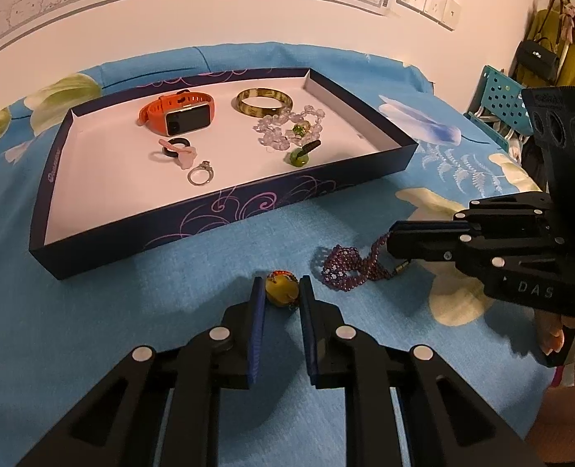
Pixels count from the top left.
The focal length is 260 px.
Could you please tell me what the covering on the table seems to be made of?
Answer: It seems to be made of fabric.
need distance the dark blue tray seen at <237, 212> to the spot seen at <299, 156>
Reply in plain English.
Answer: Roughly 0.074 m in a straight line.
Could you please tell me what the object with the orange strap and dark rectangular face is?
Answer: A watch
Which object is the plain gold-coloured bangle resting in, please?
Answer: The tray with dark sides
